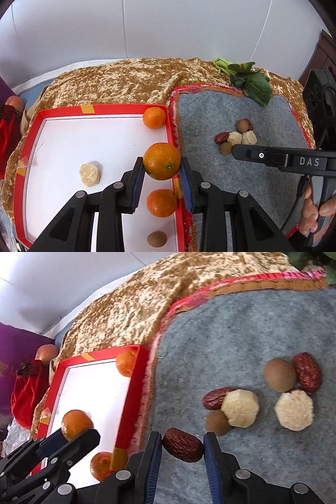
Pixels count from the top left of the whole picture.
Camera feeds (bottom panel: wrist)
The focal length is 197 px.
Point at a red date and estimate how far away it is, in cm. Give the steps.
Position in the image: (183, 449)
Opposite edges: (177, 458), (189, 433)
Span in the image = √((189 − 177)² + (458 − 433)²) = 28 px
Physical span ≈ 1.7 cm
Depth = focal length × physical span / span in the image = 197 × 1.7 / 28 = 12.0 cm
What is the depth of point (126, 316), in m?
0.288
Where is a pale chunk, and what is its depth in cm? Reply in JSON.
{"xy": [240, 408], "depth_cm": 13.5}
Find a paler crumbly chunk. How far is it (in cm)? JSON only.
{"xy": [294, 410], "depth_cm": 11.6}
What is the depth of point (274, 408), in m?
0.138
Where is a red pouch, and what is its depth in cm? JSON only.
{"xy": [28, 391], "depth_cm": 35.4}
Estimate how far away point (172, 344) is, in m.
0.196
